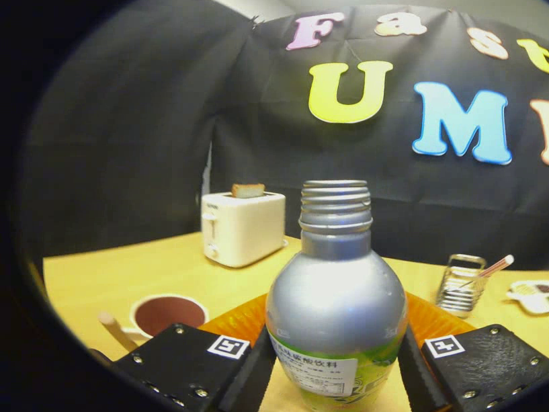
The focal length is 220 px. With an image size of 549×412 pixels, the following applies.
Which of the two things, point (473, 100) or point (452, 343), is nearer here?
point (452, 343)

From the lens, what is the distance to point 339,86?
668 mm

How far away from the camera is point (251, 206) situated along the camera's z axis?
487 mm

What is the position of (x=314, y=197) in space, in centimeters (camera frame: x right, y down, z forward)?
(1.5, -0.4, 8.3)

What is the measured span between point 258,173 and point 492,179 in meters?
0.843

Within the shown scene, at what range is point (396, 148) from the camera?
22.50 inches

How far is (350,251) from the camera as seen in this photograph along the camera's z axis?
7.8cm

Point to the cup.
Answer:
(168, 314)

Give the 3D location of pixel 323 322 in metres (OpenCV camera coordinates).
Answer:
(0.015, 0.049, 0.068)

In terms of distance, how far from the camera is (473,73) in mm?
371

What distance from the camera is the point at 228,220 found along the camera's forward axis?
456 millimetres

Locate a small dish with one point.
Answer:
(541, 296)

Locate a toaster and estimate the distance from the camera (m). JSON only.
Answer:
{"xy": [244, 228], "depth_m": 0.473}

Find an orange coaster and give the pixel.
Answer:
(434, 322)

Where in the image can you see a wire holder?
(461, 285)

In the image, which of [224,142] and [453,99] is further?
[224,142]

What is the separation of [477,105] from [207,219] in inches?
33.61

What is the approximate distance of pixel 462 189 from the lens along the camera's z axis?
459 mm

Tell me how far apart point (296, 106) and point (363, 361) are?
0.880 metres

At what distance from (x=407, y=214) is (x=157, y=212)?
1.038 metres

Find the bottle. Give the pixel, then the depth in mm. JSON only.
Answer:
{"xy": [336, 302], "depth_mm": 70}

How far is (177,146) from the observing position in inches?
38.71

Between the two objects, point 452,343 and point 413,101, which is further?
point 413,101
